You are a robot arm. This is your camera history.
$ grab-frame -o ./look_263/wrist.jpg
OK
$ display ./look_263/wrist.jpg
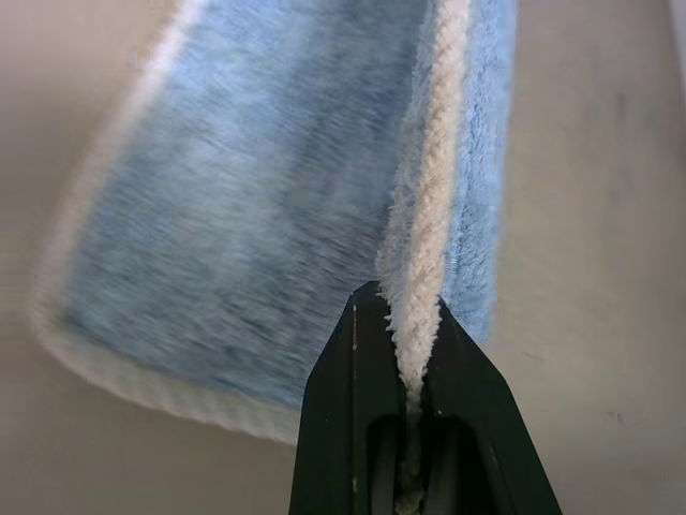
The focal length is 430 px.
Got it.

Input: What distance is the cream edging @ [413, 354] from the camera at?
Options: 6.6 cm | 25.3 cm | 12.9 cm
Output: 6.6 cm
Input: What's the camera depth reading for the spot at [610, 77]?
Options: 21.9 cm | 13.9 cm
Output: 21.9 cm
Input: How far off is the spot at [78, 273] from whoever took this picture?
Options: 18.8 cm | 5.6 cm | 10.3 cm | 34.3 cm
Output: 10.3 cm
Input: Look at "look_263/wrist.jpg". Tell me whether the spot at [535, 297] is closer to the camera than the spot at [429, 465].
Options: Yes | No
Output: No
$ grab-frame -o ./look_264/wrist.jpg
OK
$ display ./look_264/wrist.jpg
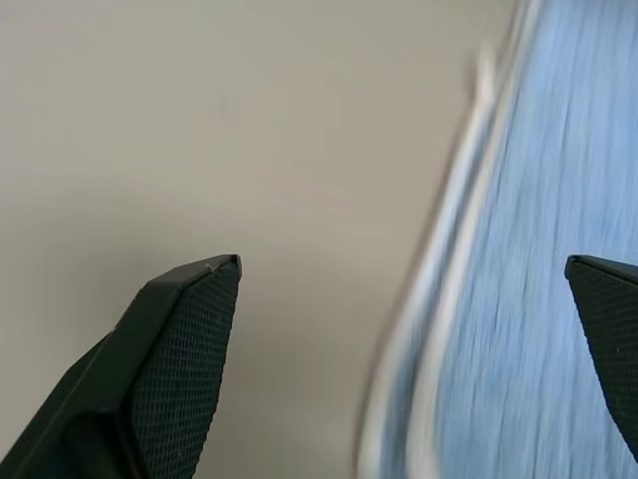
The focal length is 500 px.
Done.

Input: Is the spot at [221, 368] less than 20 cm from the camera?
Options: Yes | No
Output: Yes
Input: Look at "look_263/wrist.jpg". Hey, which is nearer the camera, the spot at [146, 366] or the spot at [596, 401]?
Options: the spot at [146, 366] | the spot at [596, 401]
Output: the spot at [146, 366]
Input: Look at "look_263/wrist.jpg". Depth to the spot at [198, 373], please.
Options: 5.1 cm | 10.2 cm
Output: 10.2 cm
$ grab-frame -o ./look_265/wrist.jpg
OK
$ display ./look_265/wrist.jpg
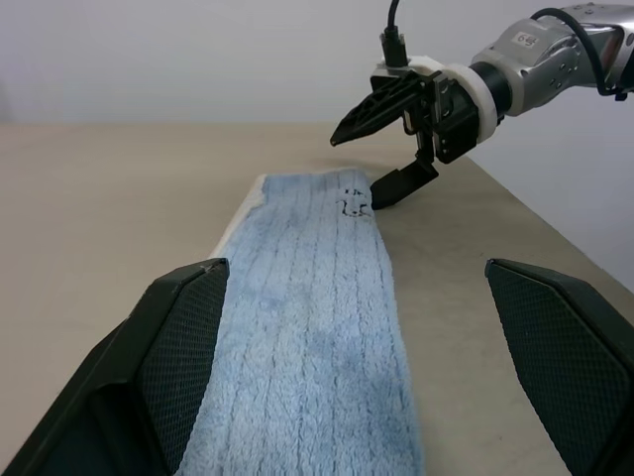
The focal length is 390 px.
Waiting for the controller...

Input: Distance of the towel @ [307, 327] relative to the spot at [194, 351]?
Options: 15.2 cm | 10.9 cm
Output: 10.9 cm
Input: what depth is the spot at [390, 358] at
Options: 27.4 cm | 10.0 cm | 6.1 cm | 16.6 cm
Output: 16.6 cm
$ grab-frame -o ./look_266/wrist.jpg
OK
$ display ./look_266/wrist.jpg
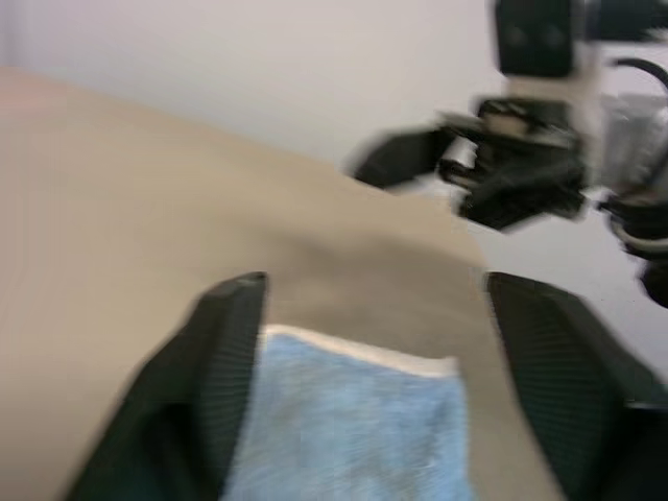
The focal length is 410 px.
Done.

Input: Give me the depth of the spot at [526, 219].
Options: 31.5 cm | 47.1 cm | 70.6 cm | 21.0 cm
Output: 21.0 cm
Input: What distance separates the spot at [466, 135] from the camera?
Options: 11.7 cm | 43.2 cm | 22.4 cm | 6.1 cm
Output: 22.4 cm
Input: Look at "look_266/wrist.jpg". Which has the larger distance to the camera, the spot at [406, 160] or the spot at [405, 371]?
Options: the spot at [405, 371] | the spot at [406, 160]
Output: the spot at [405, 371]
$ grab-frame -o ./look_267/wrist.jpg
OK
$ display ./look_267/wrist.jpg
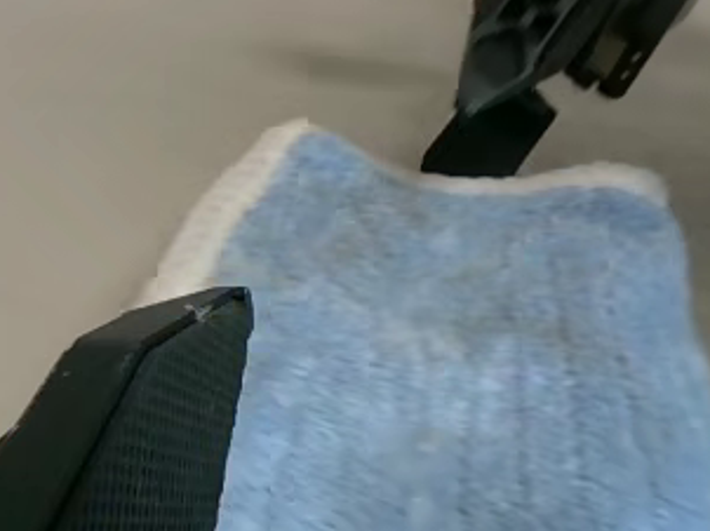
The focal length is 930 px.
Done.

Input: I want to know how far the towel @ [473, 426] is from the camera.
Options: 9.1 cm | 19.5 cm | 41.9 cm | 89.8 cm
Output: 19.5 cm
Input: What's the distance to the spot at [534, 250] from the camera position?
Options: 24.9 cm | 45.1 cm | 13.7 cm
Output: 24.9 cm
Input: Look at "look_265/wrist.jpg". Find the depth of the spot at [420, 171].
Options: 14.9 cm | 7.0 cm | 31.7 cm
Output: 31.7 cm
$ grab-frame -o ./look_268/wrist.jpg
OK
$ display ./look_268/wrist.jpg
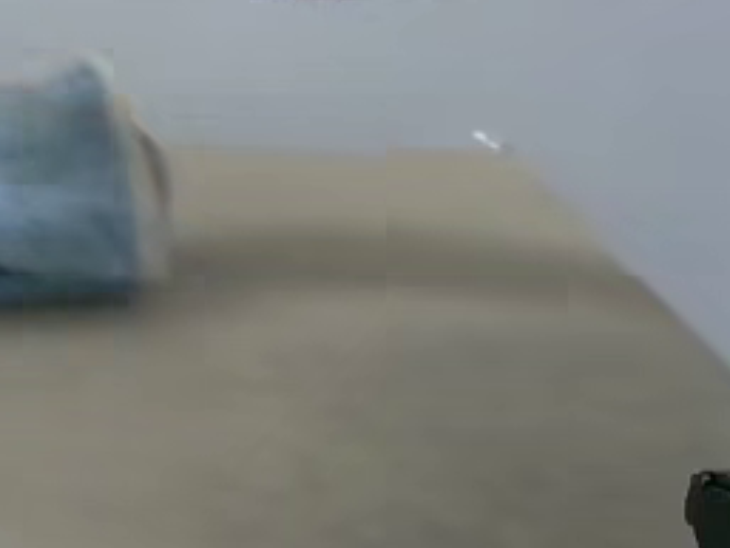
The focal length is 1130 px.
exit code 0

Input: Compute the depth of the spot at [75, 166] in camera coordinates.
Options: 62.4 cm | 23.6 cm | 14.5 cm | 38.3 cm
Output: 38.3 cm
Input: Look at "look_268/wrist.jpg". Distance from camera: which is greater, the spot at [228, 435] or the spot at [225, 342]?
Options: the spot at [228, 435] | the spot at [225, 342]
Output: the spot at [225, 342]
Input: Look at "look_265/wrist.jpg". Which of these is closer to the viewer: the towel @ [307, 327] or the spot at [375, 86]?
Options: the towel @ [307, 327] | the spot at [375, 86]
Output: the towel @ [307, 327]
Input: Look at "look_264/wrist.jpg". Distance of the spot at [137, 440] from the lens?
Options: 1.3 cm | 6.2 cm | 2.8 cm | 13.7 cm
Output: 6.2 cm
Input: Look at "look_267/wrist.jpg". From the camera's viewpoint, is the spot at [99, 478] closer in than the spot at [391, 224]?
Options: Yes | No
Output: Yes
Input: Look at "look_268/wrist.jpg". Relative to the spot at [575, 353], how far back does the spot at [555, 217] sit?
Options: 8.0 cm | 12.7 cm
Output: 12.7 cm
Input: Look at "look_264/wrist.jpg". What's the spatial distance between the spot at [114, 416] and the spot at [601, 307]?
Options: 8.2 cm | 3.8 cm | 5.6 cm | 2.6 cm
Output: 8.2 cm
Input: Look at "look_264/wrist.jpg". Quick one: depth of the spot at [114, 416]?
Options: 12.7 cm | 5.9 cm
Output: 5.9 cm
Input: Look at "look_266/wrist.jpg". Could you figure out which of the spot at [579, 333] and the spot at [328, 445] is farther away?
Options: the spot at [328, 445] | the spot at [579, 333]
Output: the spot at [328, 445]
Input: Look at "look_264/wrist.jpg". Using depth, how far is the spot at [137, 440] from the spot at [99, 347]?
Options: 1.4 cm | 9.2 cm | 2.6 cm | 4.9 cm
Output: 1.4 cm
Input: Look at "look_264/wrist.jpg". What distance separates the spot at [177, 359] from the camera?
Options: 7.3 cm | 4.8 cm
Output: 7.3 cm
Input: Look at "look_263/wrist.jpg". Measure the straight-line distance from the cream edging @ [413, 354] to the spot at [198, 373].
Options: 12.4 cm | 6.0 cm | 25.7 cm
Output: 6.0 cm
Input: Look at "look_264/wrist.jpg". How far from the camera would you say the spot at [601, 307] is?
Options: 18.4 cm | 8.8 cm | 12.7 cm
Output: 8.8 cm
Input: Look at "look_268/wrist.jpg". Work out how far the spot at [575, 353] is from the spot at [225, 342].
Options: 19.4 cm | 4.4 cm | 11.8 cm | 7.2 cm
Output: 11.8 cm
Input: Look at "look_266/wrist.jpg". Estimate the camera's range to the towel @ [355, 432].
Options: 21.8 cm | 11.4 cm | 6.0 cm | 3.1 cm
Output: 21.8 cm
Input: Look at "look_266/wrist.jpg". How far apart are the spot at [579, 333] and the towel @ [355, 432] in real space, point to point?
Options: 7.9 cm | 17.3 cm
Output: 17.3 cm
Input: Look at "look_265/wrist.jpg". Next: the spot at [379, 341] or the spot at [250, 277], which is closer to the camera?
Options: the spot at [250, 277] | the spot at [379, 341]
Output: the spot at [379, 341]
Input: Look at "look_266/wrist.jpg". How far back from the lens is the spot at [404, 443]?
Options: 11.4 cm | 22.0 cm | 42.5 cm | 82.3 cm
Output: 22.0 cm
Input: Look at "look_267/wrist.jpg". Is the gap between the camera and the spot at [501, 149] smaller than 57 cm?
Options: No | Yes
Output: Yes
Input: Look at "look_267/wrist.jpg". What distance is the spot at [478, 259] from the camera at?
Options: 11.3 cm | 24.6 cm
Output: 24.6 cm
